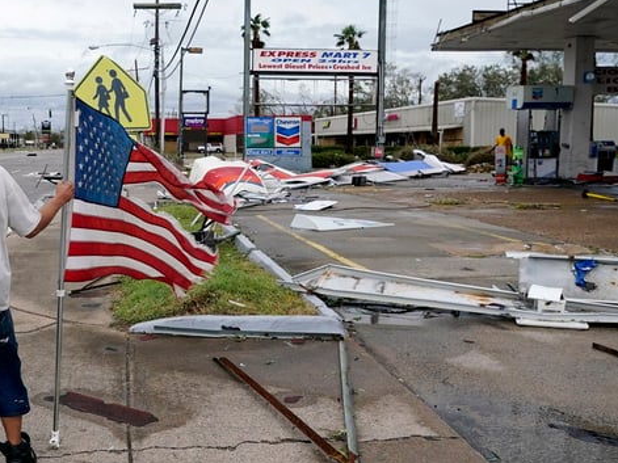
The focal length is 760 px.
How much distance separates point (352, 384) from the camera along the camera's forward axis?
200 inches

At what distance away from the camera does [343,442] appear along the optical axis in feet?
13.6

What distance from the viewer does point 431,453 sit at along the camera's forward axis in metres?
4.03

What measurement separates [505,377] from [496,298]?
1.87 m

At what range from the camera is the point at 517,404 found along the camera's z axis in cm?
472

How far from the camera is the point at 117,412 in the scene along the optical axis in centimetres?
464

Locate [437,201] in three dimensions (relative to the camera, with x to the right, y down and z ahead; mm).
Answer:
(3438, -805, 19952)

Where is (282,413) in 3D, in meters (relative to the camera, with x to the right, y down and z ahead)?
(-0.15, 1.06, 4.54)

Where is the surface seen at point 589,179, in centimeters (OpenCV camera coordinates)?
(983, -182, 2564)

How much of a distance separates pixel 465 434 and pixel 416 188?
21954 millimetres

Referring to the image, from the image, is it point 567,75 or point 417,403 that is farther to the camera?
point 567,75

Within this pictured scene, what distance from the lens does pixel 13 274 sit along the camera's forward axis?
9.22m

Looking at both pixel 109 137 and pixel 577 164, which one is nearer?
pixel 109 137

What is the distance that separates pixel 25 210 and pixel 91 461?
1.30 metres

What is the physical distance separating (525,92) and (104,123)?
2305 cm

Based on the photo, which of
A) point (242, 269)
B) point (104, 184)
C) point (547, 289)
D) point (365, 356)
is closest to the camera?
point (104, 184)

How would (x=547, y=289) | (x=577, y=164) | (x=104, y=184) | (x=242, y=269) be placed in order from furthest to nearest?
1. (x=577, y=164)
2. (x=242, y=269)
3. (x=547, y=289)
4. (x=104, y=184)

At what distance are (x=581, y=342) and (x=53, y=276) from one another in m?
6.16

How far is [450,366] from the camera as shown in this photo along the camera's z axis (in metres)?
5.50

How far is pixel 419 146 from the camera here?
49460 millimetres

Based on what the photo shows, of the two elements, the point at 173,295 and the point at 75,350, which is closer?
the point at 75,350

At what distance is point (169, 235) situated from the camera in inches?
243

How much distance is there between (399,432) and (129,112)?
17.0 ft
